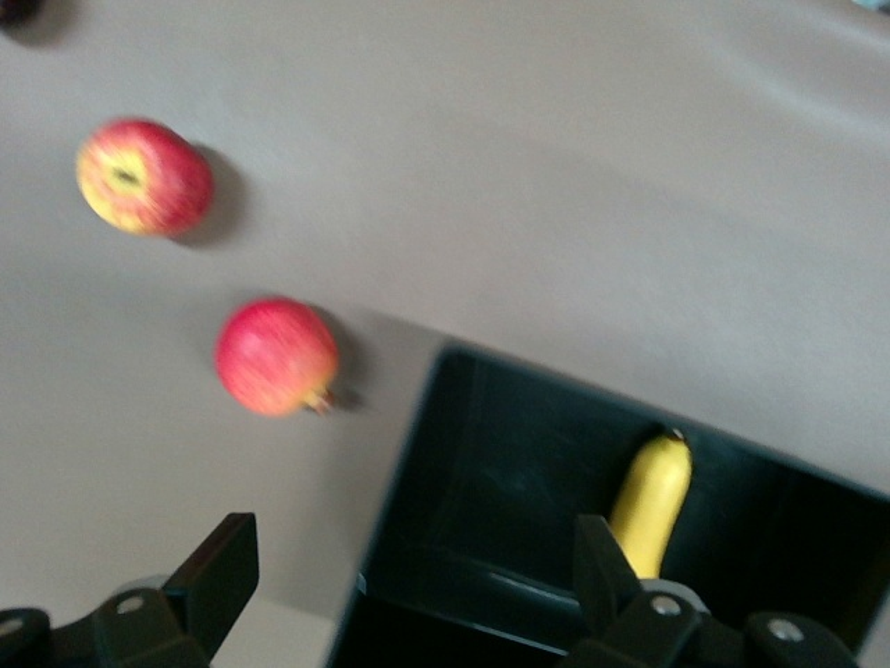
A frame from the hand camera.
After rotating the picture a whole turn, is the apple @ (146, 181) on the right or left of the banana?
left
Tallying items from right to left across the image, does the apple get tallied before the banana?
no
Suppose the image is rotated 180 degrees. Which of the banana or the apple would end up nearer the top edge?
the banana
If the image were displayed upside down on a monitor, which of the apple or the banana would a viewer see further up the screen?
the banana
